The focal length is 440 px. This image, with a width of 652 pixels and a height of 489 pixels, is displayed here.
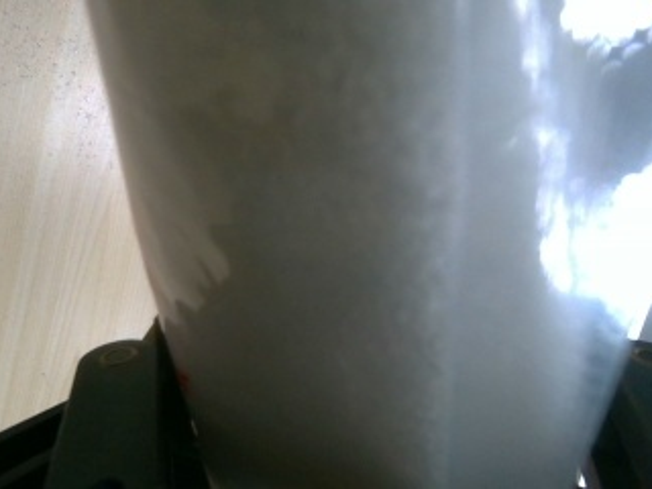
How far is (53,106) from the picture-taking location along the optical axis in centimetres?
18.8

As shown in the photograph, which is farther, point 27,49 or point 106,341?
point 106,341

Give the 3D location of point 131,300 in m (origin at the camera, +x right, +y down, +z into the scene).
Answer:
(-0.137, 0.040, 0.308)

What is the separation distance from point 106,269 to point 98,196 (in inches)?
1.98

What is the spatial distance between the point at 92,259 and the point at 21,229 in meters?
0.06

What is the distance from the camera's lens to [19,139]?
0.17 metres

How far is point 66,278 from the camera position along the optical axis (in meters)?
0.23

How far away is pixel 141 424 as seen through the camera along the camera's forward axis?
5.9 centimetres

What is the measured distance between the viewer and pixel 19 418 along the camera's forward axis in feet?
0.71

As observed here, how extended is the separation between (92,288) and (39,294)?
4.6 cm

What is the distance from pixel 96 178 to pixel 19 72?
0.07 meters

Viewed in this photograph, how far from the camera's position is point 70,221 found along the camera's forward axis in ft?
0.72

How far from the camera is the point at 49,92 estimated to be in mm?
185

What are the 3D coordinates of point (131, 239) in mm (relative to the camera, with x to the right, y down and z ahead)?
(-128, -3, 286)

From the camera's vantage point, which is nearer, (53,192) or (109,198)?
(53,192)

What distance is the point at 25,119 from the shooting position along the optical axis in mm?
175

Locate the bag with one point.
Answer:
(371, 245)
